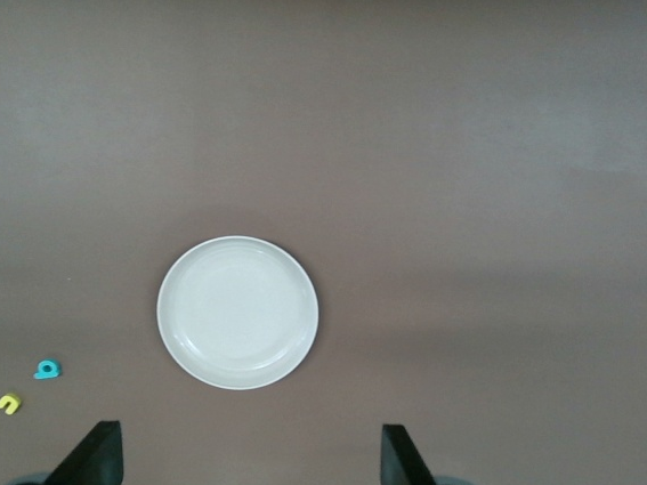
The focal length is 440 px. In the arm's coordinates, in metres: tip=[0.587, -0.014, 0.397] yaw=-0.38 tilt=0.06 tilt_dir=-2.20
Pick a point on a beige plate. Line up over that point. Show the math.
Beige plate: at (237, 312)
Going straight down, the gripper lands at: (277, 266)
Gap right in the picture ~ -0.052 m
Gap up in the picture ~ -0.061 m
Picture right, in the arm's axes = (cos(yaw), sin(yaw)) = (cos(-0.38), sin(-0.38)) = (0.929, -0.371)
Picture up, in the arm's axes = (-sin(yaw), cos(yaw)) = (0.371, 0.929)
Move = gap right * picture right + gap up * picture up = -0.052 * (0.929, -0.371) + (-0.061) * (0.371, 0.929) = (-0.071, -0.037) m
Goal = tip + move = (0.587, -0.014) + (-0.071, -0.037) = (0.516, -0.051) m
Length of the move = sqrt((-0.071)**2 + (-0.037)**2) = 0.080 m
Lined up to begin with (within 0.02 m)? 0.080 >= 0.02, so no
